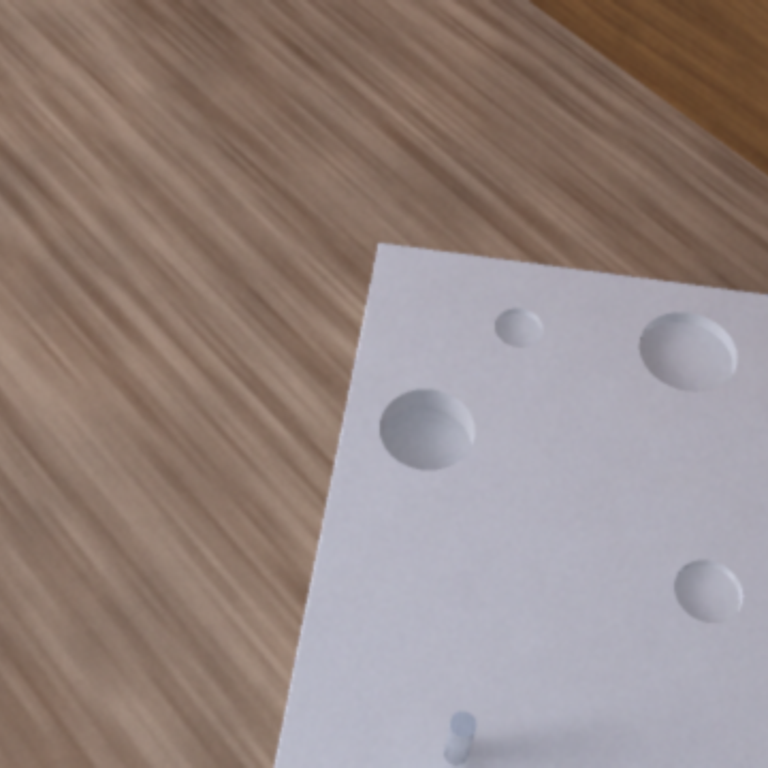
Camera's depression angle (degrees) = 56
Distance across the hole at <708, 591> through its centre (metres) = 0.020
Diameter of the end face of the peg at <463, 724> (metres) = 0.007
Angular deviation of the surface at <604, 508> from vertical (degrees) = 90
